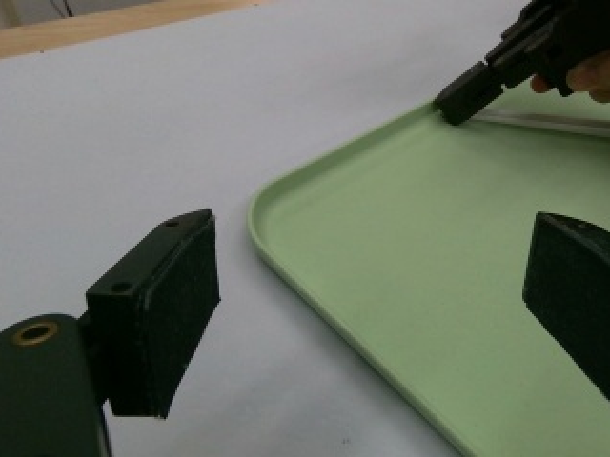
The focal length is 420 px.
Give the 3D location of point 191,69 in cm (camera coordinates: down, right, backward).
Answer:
(-12.4, -8.8, -32.8)

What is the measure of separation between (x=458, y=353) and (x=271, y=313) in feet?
0.277

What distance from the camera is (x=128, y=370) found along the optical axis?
0.071m

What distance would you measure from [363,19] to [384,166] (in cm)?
23.7

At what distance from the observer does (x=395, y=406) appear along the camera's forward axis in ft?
0.531

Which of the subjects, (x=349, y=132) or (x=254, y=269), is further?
(x=349, y=132)

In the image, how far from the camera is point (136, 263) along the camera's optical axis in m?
0.077

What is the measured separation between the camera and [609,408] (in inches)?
6.46

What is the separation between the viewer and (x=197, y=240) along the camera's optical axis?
0.296 feet

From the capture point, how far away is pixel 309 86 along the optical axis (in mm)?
323

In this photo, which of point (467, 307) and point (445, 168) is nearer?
point (467, 307)

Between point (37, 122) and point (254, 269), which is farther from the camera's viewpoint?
point (37, 122)

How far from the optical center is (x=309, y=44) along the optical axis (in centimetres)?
37.1

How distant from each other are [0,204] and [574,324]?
10.16 inches

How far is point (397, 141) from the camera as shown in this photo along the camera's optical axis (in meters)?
0.276

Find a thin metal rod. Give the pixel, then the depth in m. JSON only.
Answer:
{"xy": [593, 130], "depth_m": 0.297}

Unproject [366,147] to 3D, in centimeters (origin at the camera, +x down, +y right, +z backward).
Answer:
(-5.2, 4.0, -26.3)
